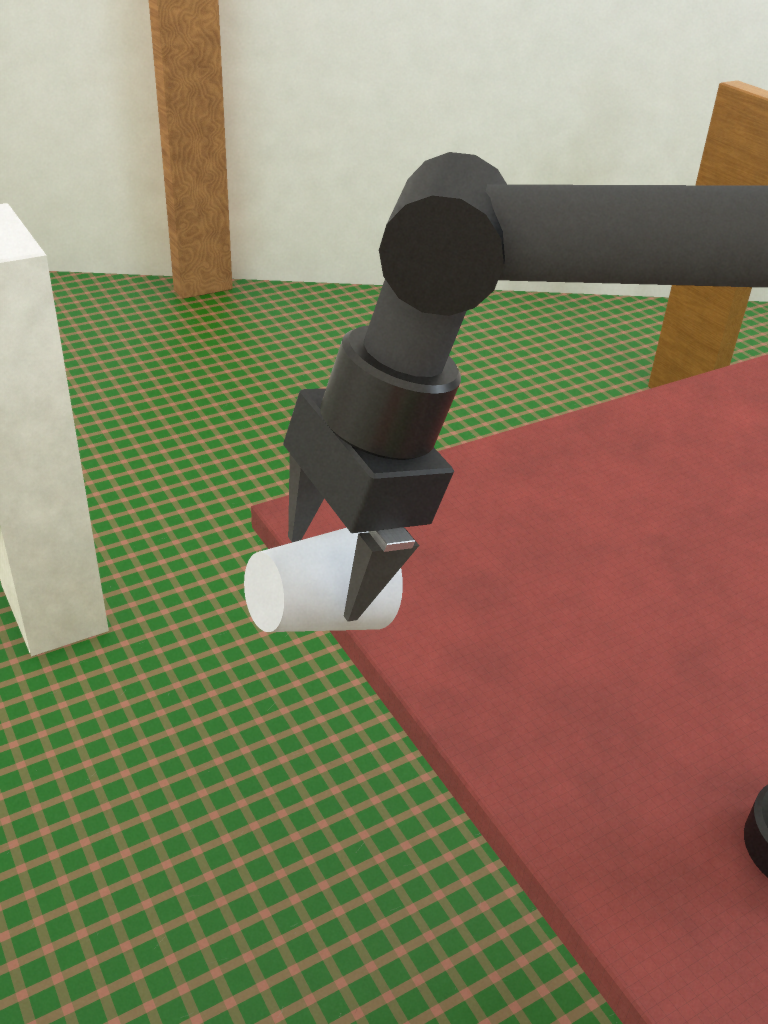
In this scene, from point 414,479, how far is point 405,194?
147mm

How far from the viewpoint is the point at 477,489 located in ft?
3.36

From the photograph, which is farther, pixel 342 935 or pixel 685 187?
pixel 342 935

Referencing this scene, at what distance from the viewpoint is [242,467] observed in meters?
2.65

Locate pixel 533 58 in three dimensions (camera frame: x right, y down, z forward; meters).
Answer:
(0.465, -1.412, 3.124)

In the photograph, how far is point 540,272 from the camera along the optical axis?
48.1 centimetres

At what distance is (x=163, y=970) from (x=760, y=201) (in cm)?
149.0

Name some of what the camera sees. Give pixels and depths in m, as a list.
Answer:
- cup (313,587): 0.594 m

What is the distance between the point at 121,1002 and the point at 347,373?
52.71 inches

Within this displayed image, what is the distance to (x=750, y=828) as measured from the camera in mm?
690

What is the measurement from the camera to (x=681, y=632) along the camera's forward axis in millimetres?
870

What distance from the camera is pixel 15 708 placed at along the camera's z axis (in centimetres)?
196.2

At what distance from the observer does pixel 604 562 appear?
94.1 cm

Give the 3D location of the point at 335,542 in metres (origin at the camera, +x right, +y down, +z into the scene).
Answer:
(-0.030, 0.019, 0.617)

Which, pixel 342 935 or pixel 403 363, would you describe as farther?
pixel 342 935

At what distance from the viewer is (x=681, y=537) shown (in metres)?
0.98

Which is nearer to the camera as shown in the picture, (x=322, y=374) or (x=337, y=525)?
(x=337, y=525)

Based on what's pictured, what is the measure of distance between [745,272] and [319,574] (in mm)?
287
